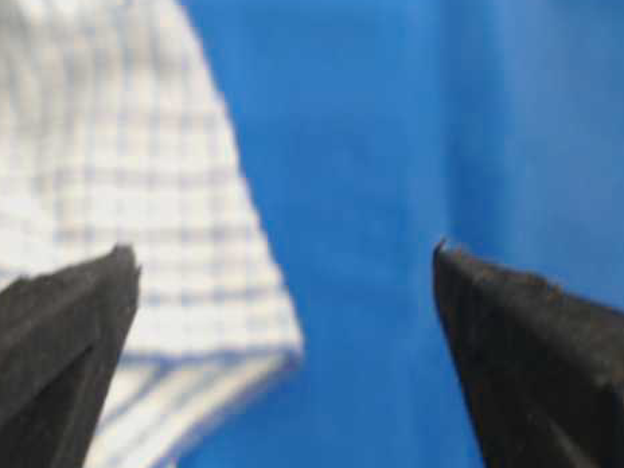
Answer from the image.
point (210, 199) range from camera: 38.0cm
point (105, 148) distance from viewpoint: 38.4cm
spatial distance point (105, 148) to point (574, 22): 24.8cm
